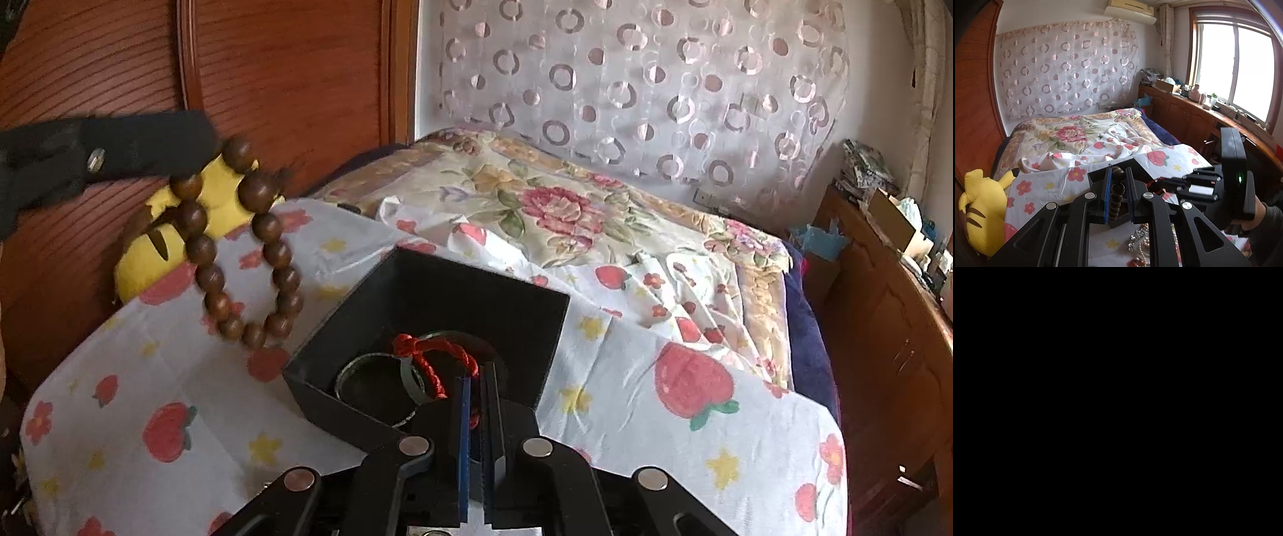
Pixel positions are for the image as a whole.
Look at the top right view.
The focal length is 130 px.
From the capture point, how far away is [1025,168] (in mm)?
550

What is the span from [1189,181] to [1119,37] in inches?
84.56

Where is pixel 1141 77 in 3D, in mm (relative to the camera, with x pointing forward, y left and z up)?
(2060, -416, 1114)

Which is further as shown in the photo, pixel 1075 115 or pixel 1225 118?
pixel 1075 115

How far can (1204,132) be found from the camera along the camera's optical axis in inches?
46.02

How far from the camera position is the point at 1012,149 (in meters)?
0.692

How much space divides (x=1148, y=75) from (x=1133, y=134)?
4.735 feet

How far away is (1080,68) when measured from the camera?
1603mm

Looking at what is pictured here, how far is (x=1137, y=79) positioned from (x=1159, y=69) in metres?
0.480

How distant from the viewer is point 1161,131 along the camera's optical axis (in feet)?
3.708

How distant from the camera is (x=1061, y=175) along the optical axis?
12.74 inches

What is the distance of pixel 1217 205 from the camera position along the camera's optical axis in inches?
4.19

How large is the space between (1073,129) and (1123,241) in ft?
3.335

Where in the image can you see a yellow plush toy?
[982,214]

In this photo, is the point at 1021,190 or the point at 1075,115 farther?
the point at 1075,115

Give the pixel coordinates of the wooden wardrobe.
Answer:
(973, 107)

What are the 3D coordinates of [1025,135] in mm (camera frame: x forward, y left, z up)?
(861, 793, 37)

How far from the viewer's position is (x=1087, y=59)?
155.4 centimetres

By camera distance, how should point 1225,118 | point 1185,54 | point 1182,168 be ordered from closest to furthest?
point 1182,168 → point 1225,118 → point 1185,54
